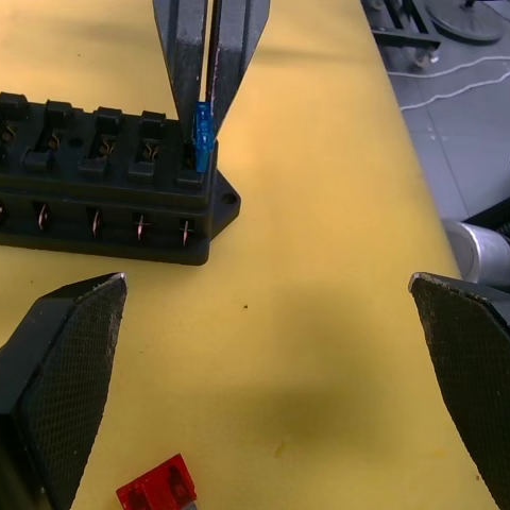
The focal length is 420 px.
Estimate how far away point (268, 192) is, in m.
0.169
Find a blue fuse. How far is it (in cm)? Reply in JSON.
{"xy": [205, 137], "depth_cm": 12.5}
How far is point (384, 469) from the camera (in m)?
0.116
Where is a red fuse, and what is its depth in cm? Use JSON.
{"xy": [165, 488], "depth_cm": 10.7}
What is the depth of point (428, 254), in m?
0.160
